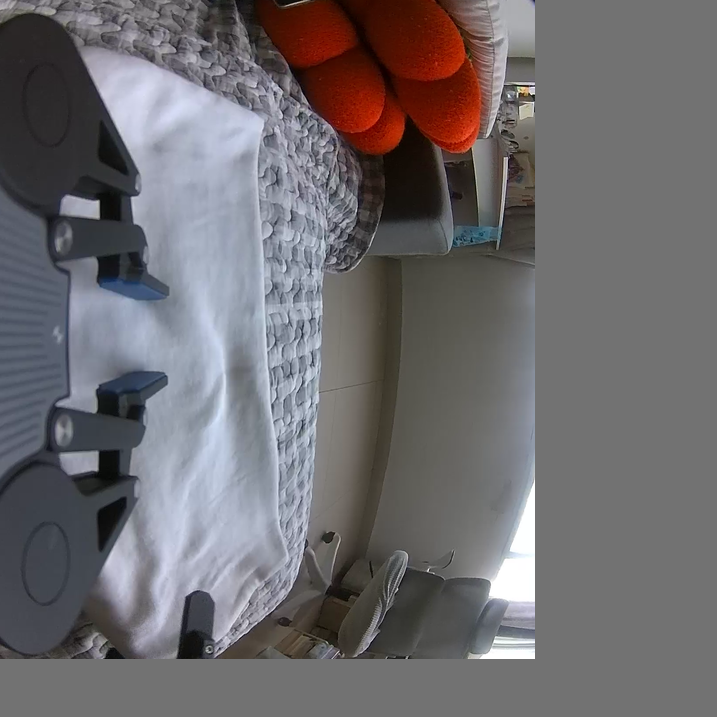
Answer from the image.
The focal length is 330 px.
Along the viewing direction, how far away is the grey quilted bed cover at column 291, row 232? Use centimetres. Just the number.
28.9
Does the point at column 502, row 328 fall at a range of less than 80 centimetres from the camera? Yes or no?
No
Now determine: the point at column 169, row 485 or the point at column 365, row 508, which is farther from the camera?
point at column 365, row 508
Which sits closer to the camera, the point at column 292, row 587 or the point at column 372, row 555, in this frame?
point at column 292, row 587
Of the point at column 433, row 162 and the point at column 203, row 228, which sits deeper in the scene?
point at column 433, row 162
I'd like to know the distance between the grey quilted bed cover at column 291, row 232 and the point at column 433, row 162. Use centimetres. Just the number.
37.0
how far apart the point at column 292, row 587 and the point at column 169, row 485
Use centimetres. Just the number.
151.1
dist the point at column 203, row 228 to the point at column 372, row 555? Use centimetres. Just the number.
239.5
